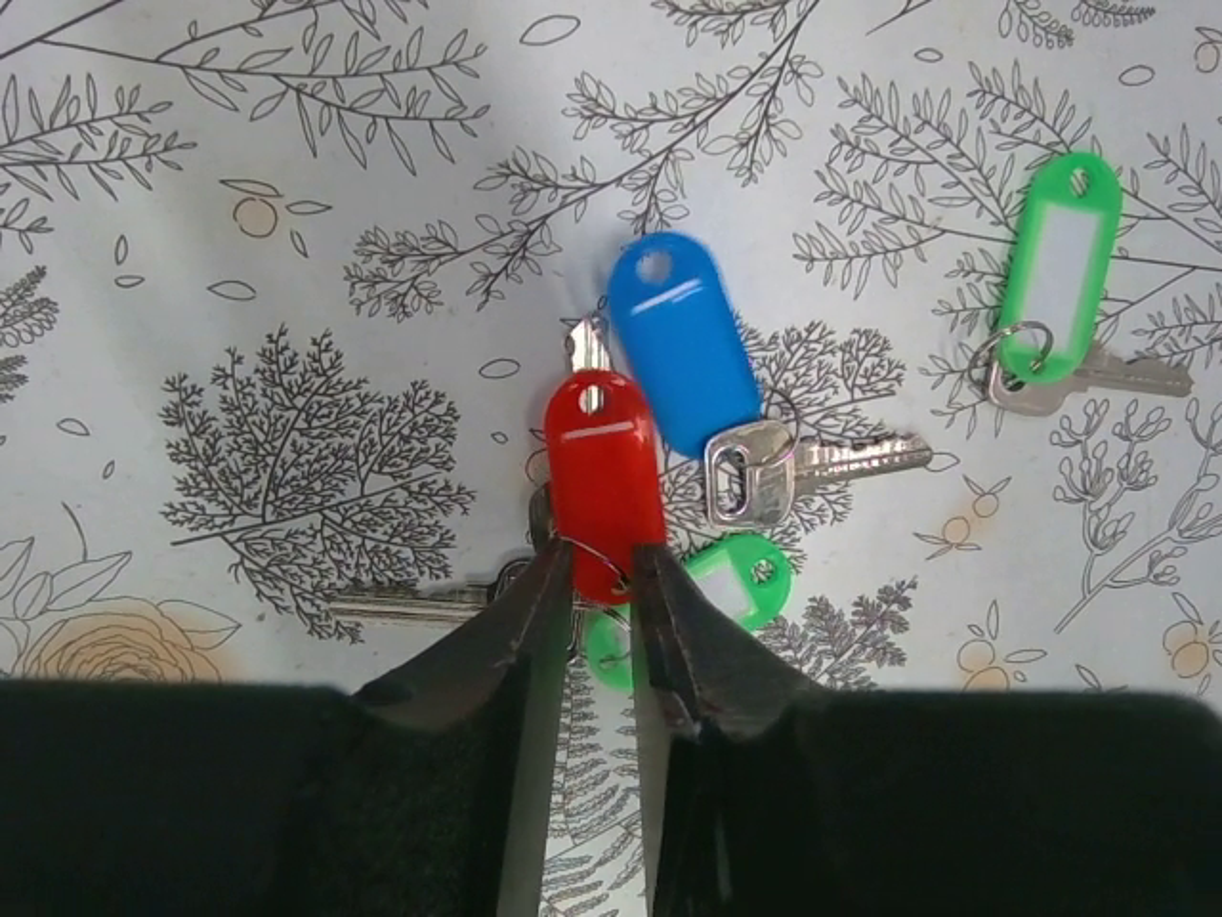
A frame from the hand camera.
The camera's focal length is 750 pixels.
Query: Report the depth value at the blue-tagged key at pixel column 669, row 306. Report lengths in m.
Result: 0.143 m.
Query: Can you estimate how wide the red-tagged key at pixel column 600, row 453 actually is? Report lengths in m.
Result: 0.021 m.
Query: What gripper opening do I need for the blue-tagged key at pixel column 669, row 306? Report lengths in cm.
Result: 2.2 cm.
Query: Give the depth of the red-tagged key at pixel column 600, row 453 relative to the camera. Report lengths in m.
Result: 0.146 m.
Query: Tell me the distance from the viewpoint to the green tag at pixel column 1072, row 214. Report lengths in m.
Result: 0.156 m.
